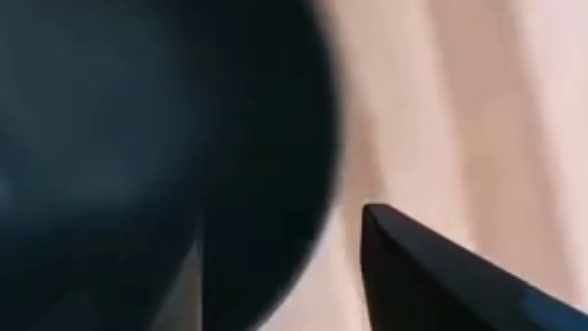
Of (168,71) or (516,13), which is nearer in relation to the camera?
(168,71)

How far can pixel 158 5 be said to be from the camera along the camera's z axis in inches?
7.28

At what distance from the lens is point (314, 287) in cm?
25.6

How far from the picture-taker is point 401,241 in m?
0.091

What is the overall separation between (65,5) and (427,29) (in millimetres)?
119

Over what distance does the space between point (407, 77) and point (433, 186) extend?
0.042 metres

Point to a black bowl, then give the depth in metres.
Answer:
[5, 77], 0.194 metres

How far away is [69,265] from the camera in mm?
199

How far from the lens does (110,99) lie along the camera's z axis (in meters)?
0.200

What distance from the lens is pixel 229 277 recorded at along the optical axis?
0.589ft

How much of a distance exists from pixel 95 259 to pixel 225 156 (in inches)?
2.06

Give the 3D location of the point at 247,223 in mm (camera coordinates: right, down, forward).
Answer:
(-13, 16, 182)

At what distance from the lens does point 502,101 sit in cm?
23.6

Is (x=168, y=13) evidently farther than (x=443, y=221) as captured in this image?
No

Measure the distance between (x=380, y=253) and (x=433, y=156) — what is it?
150 mm

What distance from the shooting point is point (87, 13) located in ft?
0.621

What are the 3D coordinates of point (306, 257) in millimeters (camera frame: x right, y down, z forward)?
(3, 23, 167)

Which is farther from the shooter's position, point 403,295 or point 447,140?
point 447,140
